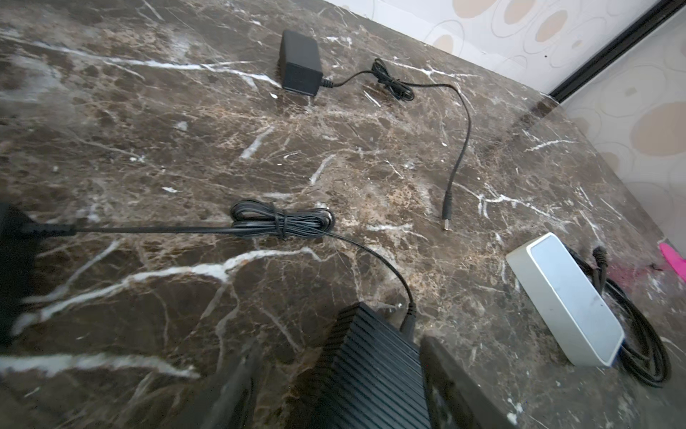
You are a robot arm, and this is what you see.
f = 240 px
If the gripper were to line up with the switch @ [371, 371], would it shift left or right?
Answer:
Right.
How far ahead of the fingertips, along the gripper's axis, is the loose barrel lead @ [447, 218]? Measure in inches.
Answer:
5.4 in ahead.
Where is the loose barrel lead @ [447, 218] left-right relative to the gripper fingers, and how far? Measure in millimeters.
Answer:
It comes to 103 mm right.
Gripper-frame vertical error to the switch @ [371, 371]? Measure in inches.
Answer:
Move the gripper 1.3 in down.
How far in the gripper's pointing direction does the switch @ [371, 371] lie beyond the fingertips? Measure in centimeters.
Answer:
1.3 cm forward.
